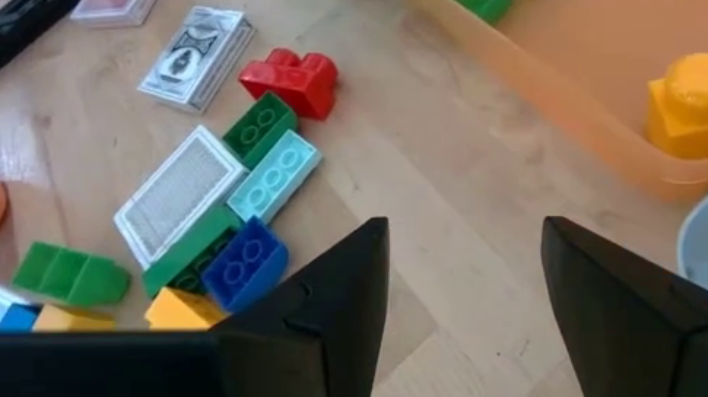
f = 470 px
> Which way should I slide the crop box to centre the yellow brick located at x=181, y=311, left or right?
left
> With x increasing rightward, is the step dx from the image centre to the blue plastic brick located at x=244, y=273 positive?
no
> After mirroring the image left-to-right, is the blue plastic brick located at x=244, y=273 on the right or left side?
right
